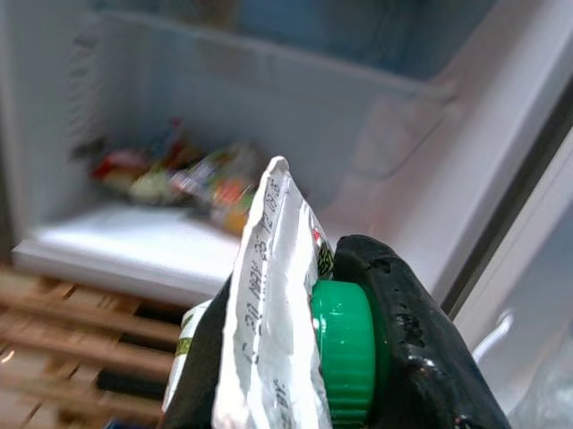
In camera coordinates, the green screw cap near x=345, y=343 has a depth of 65 millimeters.
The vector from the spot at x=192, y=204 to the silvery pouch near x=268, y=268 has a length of 354 millimeters.
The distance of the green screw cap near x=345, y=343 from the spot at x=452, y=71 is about 369 millimeters.
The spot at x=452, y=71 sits 357 millimeters from the camera.
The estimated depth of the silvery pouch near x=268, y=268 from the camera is 69 millimeters.
